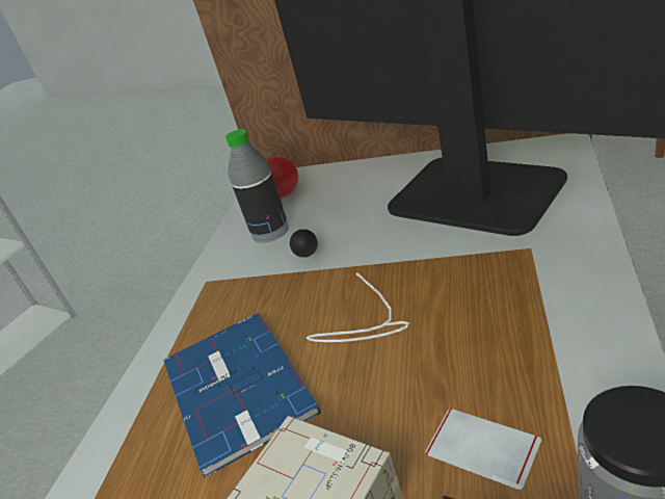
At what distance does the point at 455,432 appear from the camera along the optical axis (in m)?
0.518

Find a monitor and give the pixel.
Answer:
[481, 87]

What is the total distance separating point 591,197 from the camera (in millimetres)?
768

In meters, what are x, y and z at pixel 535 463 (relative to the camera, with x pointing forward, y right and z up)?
(0.477, 0.168, -0.177)

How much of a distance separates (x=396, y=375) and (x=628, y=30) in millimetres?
429

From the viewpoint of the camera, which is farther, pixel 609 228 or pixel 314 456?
pixel 609 228

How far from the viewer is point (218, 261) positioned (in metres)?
0.858

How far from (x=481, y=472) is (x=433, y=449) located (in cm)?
4.6

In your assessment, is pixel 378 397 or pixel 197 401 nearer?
pixel 378 397

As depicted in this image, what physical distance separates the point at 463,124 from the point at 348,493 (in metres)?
0.495

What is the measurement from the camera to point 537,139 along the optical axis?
3.060 ft

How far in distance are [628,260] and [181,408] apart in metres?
0.519

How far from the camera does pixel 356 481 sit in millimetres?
433

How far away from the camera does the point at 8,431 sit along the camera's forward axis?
62.45 inches

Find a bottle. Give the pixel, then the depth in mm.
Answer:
(255, 189), 821 mm

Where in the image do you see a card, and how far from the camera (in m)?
[484,448], 0.498 m

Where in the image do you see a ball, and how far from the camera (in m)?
[303,242], 0.785 m

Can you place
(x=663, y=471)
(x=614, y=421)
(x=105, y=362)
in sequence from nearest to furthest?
1. (x=663, y=471)
2. (x=614, y=421)
3. (x=105, y=362)

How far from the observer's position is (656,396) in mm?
392

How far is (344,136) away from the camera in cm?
104.0

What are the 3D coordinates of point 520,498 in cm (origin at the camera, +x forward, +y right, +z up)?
(45.6, 14.8, -19.7)
